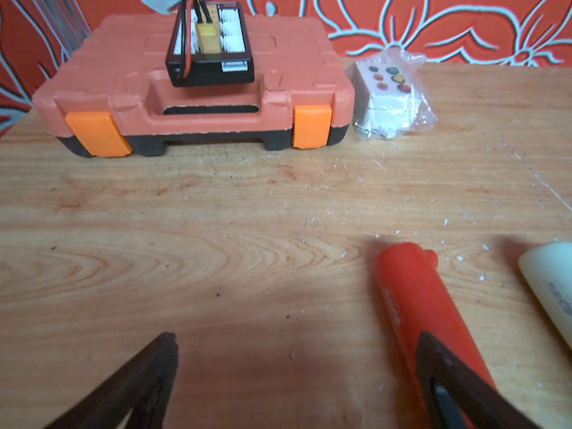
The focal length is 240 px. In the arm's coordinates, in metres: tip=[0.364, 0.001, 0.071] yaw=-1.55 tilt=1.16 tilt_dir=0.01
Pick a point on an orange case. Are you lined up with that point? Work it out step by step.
Orange case: pixel (192, 111)
Spot straight below the gripper: (291, 367)
Error right in the image ≈ -0.092 m
Error up in the image ≈ 0.182 m
Image right, in the arm's axes = (cos(yaw), sin(yaw)) = (cos(-1.55), sin(-1.55)) = (0.021, -1.000)
Image up, in the arm's axes = (-sin(yaw), cos(yaw)) = (1.000, 0.021)
Move = error right × image right + error up × image up = -0.092 × (0.021, -1.000) + 0.182 × (1.000, 0.021) = (0.180, 0.096) m
Target = tip + move = (0.364, 0.001) + (0.180, 0.096) = (0.544, 0.097) m
Length of the move = √(0.180² + 0.096²) = 0.204 m
Lined up (within 0.02 m)? 0.204 ≥ 0.02, so no
